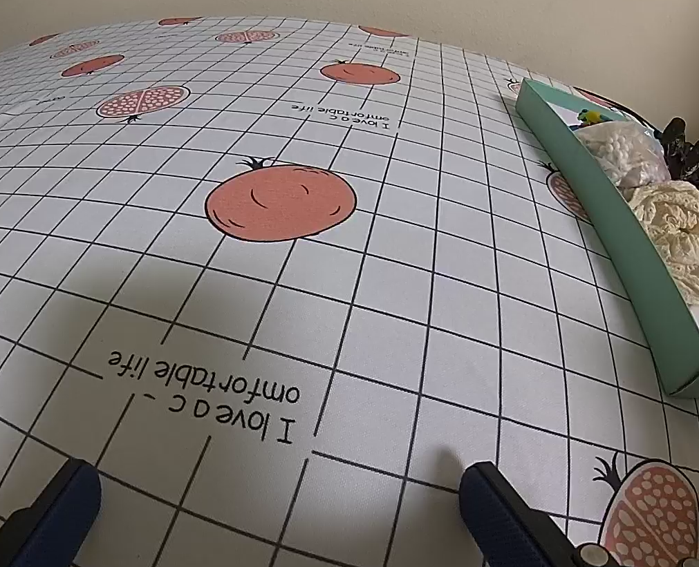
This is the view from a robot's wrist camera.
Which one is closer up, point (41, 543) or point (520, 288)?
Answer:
point (41, 543)
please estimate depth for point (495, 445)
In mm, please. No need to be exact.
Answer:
124
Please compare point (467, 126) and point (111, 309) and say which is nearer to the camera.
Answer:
point (111, 309)
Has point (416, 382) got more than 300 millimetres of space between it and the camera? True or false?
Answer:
false
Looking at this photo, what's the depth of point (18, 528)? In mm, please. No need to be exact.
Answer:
55
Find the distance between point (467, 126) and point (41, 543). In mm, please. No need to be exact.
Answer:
327
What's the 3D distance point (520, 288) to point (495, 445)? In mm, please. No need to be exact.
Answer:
77
